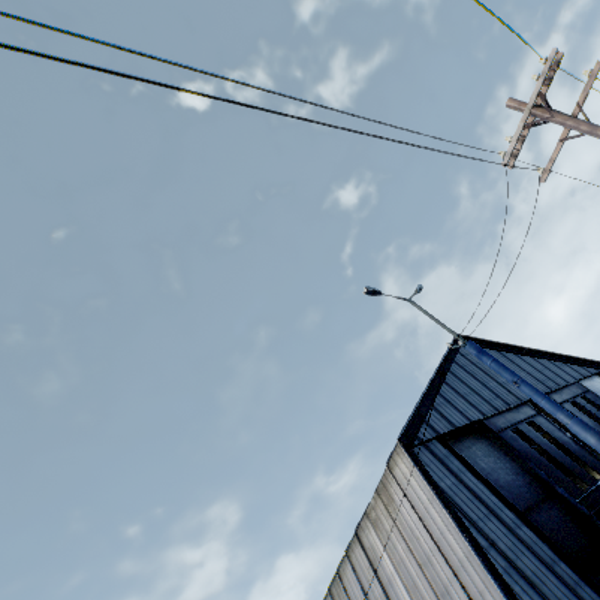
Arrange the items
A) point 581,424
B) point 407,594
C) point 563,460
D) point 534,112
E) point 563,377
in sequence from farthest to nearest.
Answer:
point 563,377 → point 563,460 → point 407,594 → point 534,112 → point 581,424

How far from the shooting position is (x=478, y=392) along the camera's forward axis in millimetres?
24881

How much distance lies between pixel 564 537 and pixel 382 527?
7.43 metres

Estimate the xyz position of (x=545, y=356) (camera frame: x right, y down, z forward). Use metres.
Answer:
(17.51, 4.09, 31.53)

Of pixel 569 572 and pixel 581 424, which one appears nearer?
pixel 581 424

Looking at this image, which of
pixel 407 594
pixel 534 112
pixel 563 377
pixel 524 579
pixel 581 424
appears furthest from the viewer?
pixel 563 377

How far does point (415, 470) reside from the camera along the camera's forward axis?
1815 centimetres

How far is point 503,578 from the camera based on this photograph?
1458cm

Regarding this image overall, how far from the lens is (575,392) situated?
27475 millimetres

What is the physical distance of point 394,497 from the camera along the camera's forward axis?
63.2 ft

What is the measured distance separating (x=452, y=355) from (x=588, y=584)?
14584 millimetres

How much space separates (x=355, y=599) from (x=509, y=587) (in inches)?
368

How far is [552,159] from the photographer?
30.3 feet

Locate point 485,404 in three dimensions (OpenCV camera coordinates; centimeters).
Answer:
(996, 561, 2398)

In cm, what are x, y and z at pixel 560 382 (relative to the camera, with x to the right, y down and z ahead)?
(1695, 538, 2859)

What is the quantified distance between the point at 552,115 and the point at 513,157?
1.16 meters

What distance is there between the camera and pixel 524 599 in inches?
558

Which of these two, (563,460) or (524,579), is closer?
(524,579)

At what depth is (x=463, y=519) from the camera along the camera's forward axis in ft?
54.5

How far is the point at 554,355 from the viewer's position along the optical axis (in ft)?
104

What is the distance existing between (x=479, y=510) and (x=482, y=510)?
146 millimetres

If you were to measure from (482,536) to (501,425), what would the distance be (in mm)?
7508

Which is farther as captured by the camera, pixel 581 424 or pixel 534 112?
pixel 534 112
